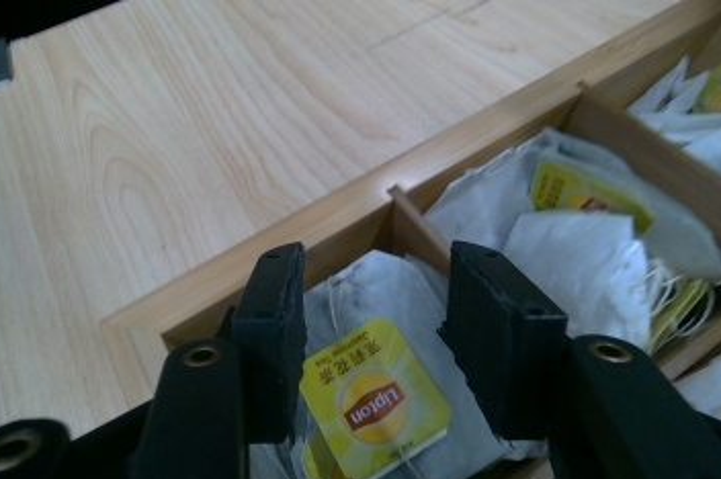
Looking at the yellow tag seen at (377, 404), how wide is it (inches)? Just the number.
1.1
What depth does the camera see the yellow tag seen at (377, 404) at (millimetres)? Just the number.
101
